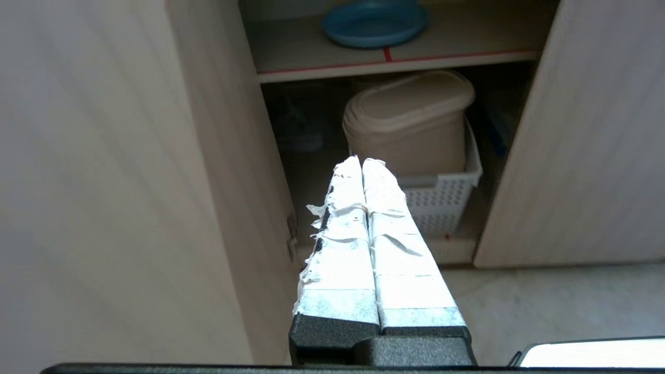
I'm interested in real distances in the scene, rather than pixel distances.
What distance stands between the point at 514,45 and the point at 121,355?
639mm

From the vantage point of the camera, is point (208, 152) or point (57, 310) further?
point (208, 152)

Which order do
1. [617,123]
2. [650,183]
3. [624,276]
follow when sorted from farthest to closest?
[624,276] → [650,183] → [617,123]

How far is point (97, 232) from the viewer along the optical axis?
0.227 metres

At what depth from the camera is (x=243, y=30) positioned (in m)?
0.477

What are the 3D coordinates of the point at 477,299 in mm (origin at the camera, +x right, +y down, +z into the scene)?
(322, 239, 750)

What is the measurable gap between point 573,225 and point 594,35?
38.7cm

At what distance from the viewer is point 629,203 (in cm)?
60.0

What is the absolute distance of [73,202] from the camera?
209 millimetres

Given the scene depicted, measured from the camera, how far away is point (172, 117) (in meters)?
0.302

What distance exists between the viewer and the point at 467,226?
779 millimetres

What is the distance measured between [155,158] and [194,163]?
57mm

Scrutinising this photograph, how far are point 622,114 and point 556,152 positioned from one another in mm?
92

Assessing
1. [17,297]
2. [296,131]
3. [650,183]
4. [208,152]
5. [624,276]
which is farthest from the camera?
[296,131]

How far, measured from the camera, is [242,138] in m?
0.459

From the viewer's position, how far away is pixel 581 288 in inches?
28.98

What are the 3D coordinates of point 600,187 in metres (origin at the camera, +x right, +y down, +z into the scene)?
(0.456, -0.009, 0.571)

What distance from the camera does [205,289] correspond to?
36.1cm

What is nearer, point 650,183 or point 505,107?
point 650,183

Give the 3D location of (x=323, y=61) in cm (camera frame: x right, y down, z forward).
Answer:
(-1.7, -22.1, 56.7)

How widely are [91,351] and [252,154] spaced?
0.317 meters

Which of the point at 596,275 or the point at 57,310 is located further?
the point at 596,275

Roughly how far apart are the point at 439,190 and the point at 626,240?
1.294ft
